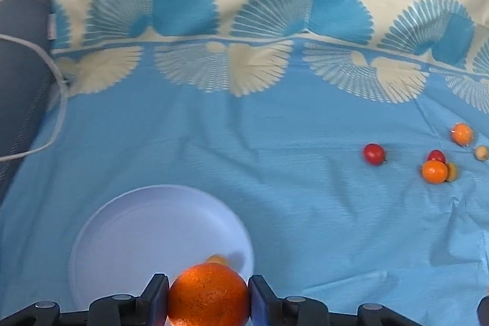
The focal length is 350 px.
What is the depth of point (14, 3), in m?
0.521
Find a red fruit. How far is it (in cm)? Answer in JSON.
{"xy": [373, 153], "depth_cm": 46.6}
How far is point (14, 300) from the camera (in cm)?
36.0
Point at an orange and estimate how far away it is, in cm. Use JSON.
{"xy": [208, 298], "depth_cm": 13.4}
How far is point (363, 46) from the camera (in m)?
0.594
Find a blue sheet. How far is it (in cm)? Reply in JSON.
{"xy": [342, 232], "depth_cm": 41.5}
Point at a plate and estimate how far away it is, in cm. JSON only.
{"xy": [161, 228], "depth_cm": 41.3}
